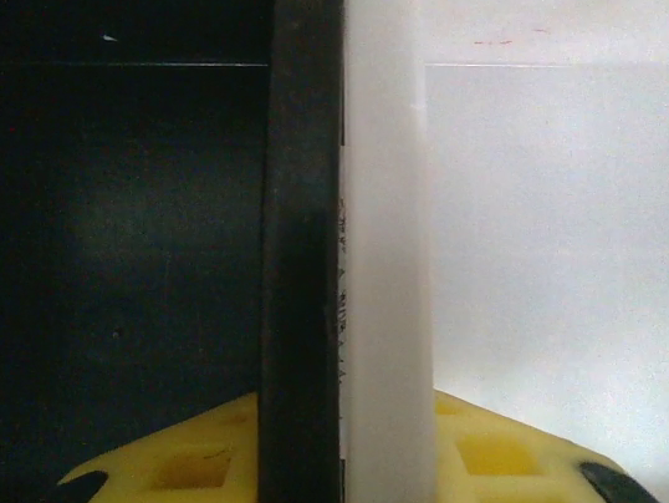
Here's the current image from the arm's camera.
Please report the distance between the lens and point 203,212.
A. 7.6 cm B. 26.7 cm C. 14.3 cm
C.
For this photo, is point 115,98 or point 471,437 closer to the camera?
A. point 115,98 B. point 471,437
B.
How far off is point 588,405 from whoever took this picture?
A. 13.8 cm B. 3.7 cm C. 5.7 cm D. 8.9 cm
A.
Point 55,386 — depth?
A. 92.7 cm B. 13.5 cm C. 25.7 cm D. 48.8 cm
B.
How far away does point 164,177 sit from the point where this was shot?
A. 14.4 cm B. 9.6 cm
A.
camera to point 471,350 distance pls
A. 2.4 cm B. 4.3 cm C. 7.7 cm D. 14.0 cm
D.
